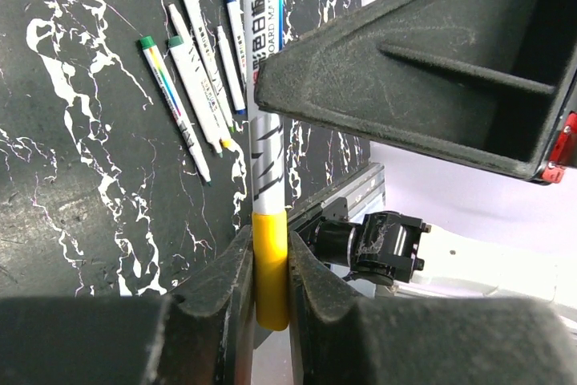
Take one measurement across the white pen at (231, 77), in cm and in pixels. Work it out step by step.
Physical span ≈ 8.4 cm
Edge pixels: (219, 26), (241, 114)
Span in pixels = √((241 - 219)² + (114 - 26)²) = 91 px
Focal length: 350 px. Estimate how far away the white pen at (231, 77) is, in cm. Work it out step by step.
Depth = focal length × physical span / span in pixels = 350 × 8.4 / 91 = 32.3 cm
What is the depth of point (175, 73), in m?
0.292
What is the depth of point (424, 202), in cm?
69.6
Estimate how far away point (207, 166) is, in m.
0.329
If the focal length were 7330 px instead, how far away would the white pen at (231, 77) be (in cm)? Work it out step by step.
Depth = focal length × physical span / span in pixels = 7330 × 8.4 / 91 = 676.6 cm
